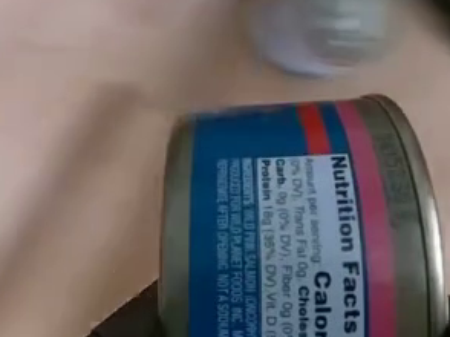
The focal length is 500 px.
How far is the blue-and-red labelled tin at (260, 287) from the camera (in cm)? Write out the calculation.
Physical size ≈ 4.2 cm
Opposite edges: (161, 287), (443, 287)
Size in the image = 443 − 161 = 282 px
Depth = focal length × physical size ÷ size in the image = 500 × 4.2 ÷ 282 = 7.4 cm
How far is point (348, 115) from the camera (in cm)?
8.8
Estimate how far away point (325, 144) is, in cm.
8.2
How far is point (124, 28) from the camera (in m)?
0.299
